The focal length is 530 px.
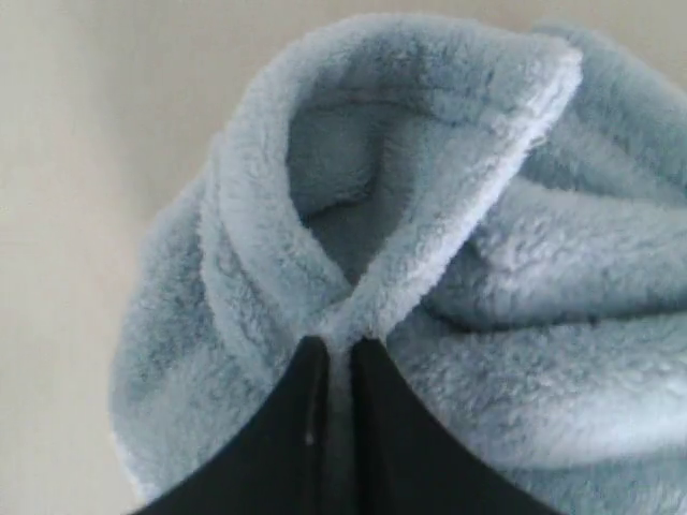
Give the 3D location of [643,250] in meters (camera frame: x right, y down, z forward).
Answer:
(0.070, 0.003, 0.125)

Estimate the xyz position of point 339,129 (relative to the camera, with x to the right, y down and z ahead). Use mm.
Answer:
(-1, -29, 142)

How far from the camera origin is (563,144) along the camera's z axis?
0.470 ft

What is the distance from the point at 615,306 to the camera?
0.13 m

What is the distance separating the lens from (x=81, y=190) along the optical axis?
7.18 inches

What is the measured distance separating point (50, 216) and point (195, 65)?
0.07 meters

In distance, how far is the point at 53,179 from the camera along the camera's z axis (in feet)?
0.60

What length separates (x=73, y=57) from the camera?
0.17m

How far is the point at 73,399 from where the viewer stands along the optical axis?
0.668 feet

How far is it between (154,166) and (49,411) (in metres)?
0.11

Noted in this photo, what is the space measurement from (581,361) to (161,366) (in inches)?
4.14

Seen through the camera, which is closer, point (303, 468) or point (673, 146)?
point (303, 468)

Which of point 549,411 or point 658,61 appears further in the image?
point 658,61

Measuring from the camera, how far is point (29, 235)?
18.9cm

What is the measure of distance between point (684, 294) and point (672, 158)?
3.6cm

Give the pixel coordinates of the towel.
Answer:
[429,193]

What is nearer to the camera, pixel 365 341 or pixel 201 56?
pixel 365 341

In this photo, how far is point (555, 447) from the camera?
0.376 feet
